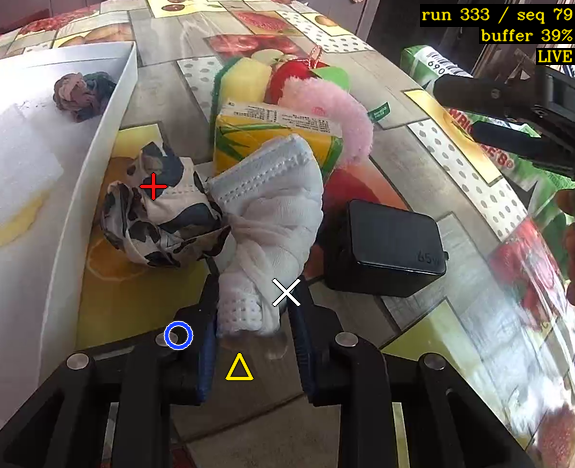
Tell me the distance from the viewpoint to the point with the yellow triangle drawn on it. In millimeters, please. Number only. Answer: 134
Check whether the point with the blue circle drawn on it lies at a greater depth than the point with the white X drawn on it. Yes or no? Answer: No
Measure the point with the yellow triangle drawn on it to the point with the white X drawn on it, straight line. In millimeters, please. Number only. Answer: 58
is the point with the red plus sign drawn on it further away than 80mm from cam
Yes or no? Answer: Yes
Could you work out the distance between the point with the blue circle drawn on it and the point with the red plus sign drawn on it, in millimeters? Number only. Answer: 65
